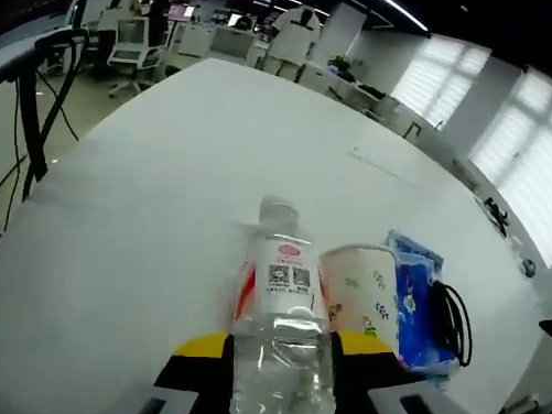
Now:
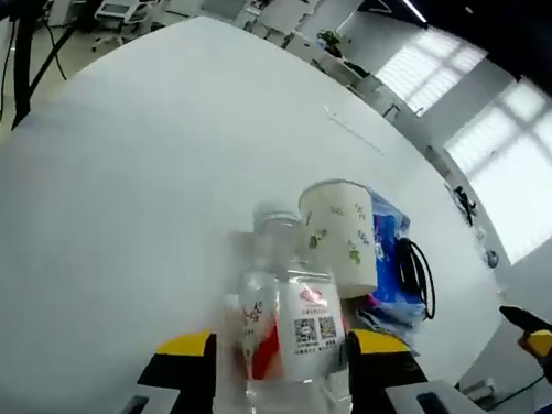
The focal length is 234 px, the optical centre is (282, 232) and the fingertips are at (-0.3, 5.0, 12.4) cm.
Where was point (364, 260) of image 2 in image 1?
[381, 334]
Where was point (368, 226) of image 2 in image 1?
[389, 295]
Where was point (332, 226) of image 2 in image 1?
[348, 300]
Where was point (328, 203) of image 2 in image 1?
[344, 274]
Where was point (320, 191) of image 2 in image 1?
[336, 258]
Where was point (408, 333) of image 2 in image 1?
[442, 381]
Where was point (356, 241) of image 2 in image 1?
[373, 316]
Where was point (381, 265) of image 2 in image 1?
[413, 319]
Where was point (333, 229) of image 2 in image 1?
[349, 304]
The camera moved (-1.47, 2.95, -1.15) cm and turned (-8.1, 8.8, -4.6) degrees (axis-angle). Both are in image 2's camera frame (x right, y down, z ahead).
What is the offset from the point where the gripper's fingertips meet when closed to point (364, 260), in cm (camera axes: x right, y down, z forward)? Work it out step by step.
Same point in image 1: (381, 334)
Lens distortion: too large to triangulate
Estimated depth ~ 15.5 cm
Right of the camera ~ 5.7 cm
Down from the camera ~ 2.0 cm
Offset = (right, down, depth) - fingertips = (5.7, 2.0, 15.5) - (-0.3, 5.0, 12.4) = (6.0, -3.0, 3.1) cm
Would closing now pinch that exact spot? no
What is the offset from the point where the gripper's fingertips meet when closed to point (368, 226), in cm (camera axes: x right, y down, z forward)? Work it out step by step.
Same point in image 1: (389, 295)
Lens distortion: too large to triangulate
Estimated depth ~ 16.8 cm
Right of the camera ~ 6.5 cm
Down from the camera ~ -0.4 cm
Offset = (right, down, depth) - fingertips = (6.5, -0.4, 16.8) - (-0.3, 5.0, 12.4) = (6.8, -5.4, 4.4) cm
Would closing now pinch that exact spot? no
